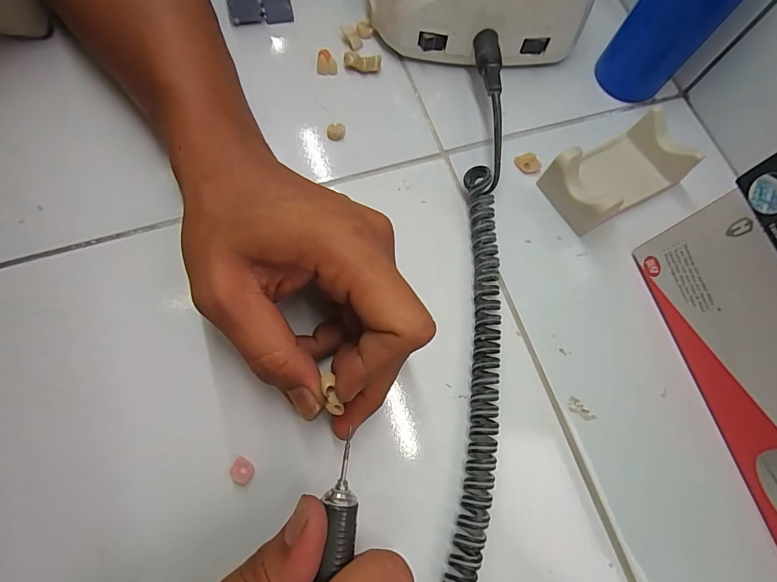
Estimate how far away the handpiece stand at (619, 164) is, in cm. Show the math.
Endpoints: (566, 222), (696, 151)
True span ≈ 9.4 cm
Apparent span = √((696 − 566)² + (222 − 151)²) = 148 px
Focal length ≈ 390 px
Depth = focal length × true span ÷ apparent span = 390 × 9.4 ÷ 148 = 24.8 cm
